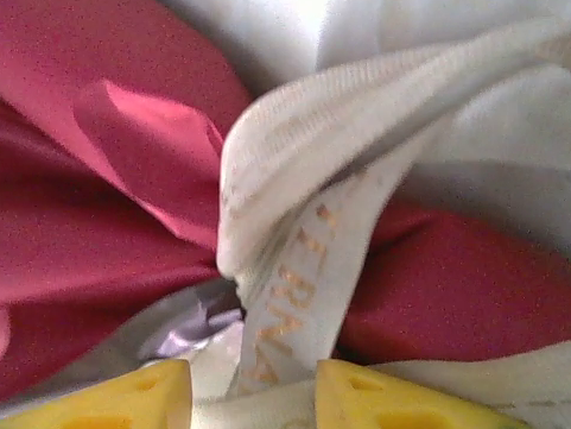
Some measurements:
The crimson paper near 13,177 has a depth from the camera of 13 centimetres.
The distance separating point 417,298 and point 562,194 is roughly 4 centimetres.
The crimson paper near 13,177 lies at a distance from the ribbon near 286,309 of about 9 centimetres.
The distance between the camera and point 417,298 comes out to 9 centimetres.
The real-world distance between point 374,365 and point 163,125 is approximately 7 centimetres.
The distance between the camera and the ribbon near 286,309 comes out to 10 centimetres.
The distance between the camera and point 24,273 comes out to 11 centimetres.
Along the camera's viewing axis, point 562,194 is 10 centimetres out.
